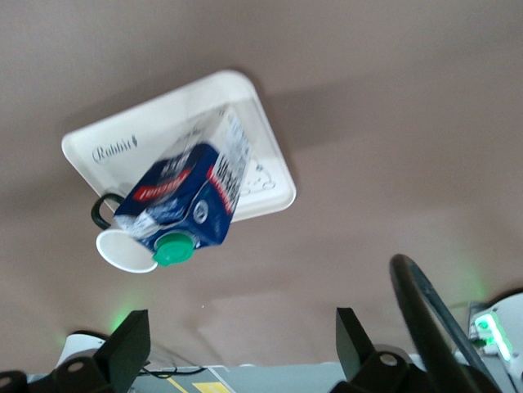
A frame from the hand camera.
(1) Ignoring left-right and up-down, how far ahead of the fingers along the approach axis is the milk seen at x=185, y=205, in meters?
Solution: 0.099m
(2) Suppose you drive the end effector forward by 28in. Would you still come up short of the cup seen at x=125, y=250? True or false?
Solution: False
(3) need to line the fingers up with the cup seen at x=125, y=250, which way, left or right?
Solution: Left
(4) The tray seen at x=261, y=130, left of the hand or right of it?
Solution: Right
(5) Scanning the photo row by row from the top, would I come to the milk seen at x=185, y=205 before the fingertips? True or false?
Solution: True
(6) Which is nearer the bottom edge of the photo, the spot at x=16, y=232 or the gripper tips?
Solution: The gripper tips
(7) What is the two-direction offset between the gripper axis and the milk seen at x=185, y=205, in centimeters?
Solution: Left by 5.2cm, up by 4.2cm
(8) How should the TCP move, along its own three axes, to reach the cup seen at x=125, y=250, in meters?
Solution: Left by 0.211m, down by 0.066m, forward by 0.347m
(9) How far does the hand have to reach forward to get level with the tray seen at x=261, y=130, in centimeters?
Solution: 27.1cm
